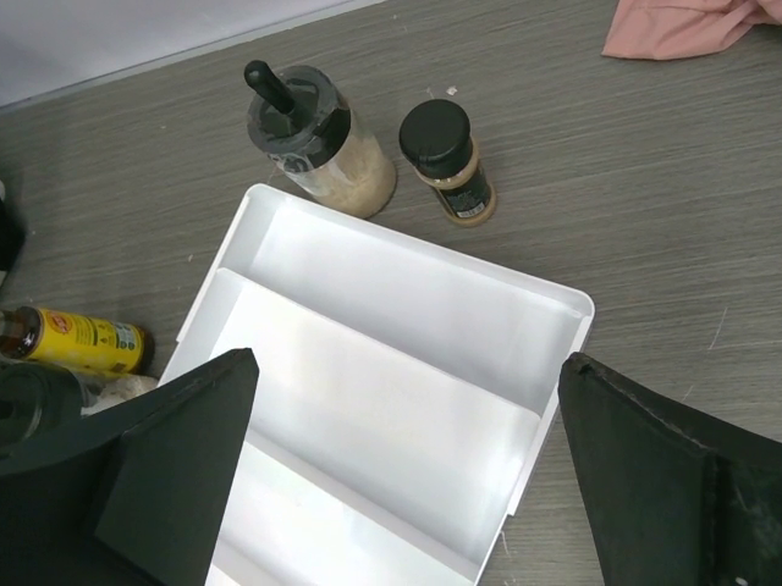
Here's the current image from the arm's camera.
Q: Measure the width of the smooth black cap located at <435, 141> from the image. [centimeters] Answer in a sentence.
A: From the image, the width of the smooth black cap located at <435, 141> is estimated at 4.4cm.
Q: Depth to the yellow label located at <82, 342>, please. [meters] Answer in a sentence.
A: The yellow label located at <82, 342> appears at a camera distance of 0.383m.
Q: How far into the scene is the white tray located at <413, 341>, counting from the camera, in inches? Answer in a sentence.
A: Looking through the camera, the white tray located at <413, 341> is about 14.8in away.
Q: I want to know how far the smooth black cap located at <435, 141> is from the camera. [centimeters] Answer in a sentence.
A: The smooth black cap located at <435, 141> appears at a camera distance of 29.2cm.
